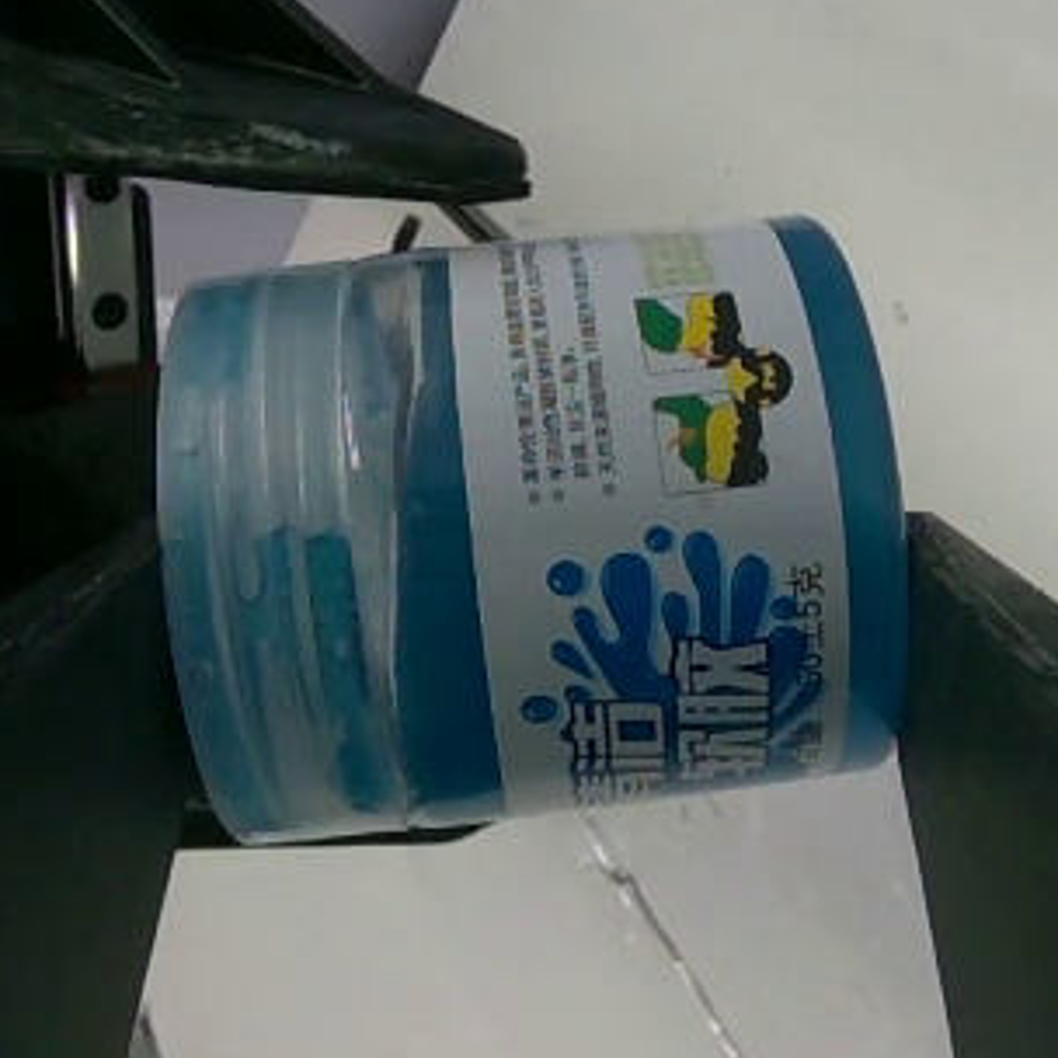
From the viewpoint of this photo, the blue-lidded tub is 12cm away.
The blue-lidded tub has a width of 7cm.
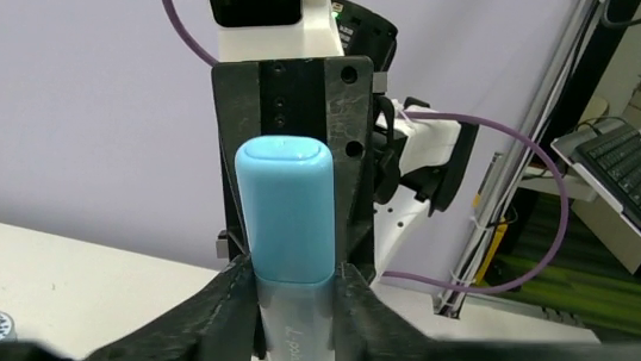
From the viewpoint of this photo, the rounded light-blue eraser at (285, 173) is 11cm away.
